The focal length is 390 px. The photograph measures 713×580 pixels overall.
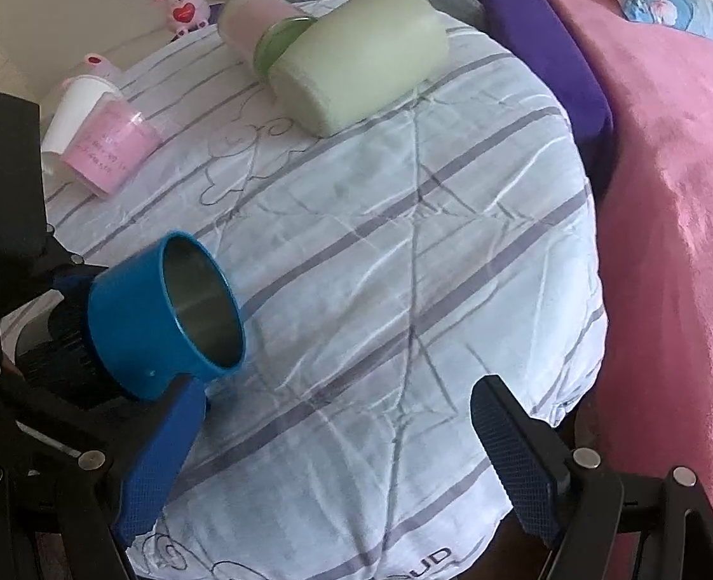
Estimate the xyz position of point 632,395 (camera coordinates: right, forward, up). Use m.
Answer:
(0.351, 0.394, -0.135)

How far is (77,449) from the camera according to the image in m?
0.107

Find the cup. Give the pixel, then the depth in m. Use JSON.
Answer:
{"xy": [159, 318], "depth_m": 0.129}

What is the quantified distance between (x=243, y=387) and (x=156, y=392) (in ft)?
0.139

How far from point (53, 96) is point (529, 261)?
1871 millimetres

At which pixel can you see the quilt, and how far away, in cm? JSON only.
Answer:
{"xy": [407, 236], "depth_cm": 19.2}

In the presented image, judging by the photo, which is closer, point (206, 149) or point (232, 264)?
point (232, 264)

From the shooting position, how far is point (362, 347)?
16.9cm

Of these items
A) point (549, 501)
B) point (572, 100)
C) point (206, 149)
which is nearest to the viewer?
point (549, 501)

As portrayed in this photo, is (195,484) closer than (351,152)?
Yes

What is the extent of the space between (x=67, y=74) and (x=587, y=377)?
2.137 meters

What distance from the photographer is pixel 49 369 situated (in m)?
0.132

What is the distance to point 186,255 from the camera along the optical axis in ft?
0.532

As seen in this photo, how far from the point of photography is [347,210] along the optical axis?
8.17 inches

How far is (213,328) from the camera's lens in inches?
6.63

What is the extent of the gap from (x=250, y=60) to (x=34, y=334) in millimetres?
232

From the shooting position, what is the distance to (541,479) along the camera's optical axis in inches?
2.77

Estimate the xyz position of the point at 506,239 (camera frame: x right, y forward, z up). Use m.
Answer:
(0.074, 0.183, 0.024)

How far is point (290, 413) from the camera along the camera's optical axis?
160 millimetres
